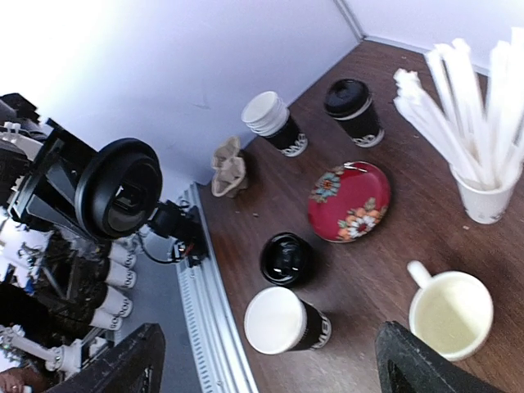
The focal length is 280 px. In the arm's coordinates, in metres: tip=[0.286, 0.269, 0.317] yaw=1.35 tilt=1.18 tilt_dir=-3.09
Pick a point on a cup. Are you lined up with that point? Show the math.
Cup: at (281, 322)
Going straight down, the gripper lands at: (402, 359)
Error right in the picture ≈ -0.122 m
Error up in the picture ≈ 0.063 m
Picture right, in the arm's axes = (cos(yaw), sin(yaw)) = (cos(1.35), sin(1.35)) = (0.219, 0.976)
Picture up, in the arm's axes = (-sin(yaw), cos(yaw)) = (-0.976, 0.219)
Move = error right × picture right + error up × picture up = -0.122 × (0.219, 0.976) + 0.063 × (-0.976, 0.219) = (-0.088, -0.105) m
Target = tip + move = (0.286, 0.269) + (-0.088, -0.105) = (0.198, 0.164) m
Length of the move = √((-0.088)² + (-0.105)²) = 0.137 m
Lined up (within 0.02 m)? 0.137 ≥ 0.02, so no
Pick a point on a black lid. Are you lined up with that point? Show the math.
Black lid: at (348, 94)
Going straight down, the gripper lands at: (402, 359)
Error right in the picture ≈ 0.045 m (as if seen from straight overhead; perspective puts the point's pixel left of the landing spot)
Error up in the picture ≈ 0.393 m
Picture right, in the arm's axes = (cos(yaw), sin(yaw)) = (cos(1.35), sin(1.35)) = (0.219, 0.976)
Picture up, in the arm's axes = (-sin(yaw), cos(yaw)) = (-0.976, 0.219)
Move = error right × picture right + error up × picture up = 0.045 × (0.219, 0.976) + 0.393 × (-0.976, 0.219) = (-0.374, 0.130) m
Target = tip + move = (0.286, 0.269) + (-0.374, 0.130) = (-0.088, 0.399) m
Length of the move = √((-0.374)² + 0.130²) = 0.396 m
Lined up (within 0.02 m)? 0.396 ≥ 0.02, so no
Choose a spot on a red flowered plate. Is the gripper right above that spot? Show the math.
Red flowered plate: at (350, 196)
Going straight down, the gripper lands at: (402, 359)
Error right in the picture ≈ -0.028 m
Error up in the picture ≈ 0.282 m
Picture right, in the arm's axes = (cos(yaw), sin(yaw)) = (cos(1.35), sin(1.35)) = (0.219, 0.976)
Picture up, in the arm's axes = (-sin(yaw), cos(yaw)) = (-0.976, 0.219)
Move = error right × picture right + error up × picture up = -0.028 × (0.219, 0.976) + 0.282 × (-0.976, 0.219) = (-0.281, 0.034) m
Target = tip + move = (0.286, 0.269) + (-0.281, 0.034) = (0.005, 0.303) m
Length of the move = √((-0.281)² + 0.034²) = 0.283 m
Lined up (within 0.02 m)? 0.283 ≥ 0.02, so no
